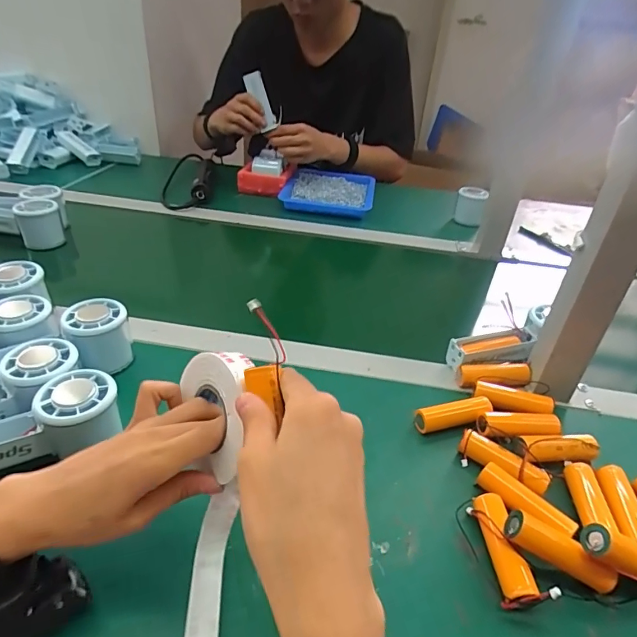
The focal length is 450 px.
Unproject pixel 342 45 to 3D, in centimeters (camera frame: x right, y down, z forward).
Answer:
(5.2, -58.6, 95.5)

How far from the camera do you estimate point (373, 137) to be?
1045 mm

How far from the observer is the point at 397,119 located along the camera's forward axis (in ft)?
3.316

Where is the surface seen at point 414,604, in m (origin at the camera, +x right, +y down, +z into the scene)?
(0.063, 0.186, 0.290)

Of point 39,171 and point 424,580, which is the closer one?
point 424,580

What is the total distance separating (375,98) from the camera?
980 mm

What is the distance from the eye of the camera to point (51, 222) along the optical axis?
2.086ft

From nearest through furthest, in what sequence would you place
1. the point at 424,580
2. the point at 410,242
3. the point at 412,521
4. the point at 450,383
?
1. the point at 424,580
2. the point at 412,521
3. the point at 450,383
4. the point at 410,242

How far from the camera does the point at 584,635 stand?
0.922 feet

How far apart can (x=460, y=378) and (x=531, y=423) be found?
0.266 feet

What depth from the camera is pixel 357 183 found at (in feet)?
3.121

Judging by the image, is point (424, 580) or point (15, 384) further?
point (15, 384)

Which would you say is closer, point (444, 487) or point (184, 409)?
point (184, 409)

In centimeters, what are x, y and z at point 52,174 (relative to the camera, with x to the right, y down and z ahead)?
(-55.6, -30.2, 93.3)

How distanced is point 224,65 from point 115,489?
1.061 metres

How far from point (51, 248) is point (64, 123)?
18.94 inches

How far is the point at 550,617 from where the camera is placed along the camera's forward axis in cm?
28.8

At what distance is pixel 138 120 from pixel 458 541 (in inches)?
45.49

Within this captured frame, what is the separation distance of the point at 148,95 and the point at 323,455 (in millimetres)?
1093

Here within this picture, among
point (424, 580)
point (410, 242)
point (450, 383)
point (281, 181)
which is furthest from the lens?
point (281, 181)

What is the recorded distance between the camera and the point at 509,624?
283 millimetres

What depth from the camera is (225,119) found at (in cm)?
85.8

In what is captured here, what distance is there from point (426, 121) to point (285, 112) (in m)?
1.782
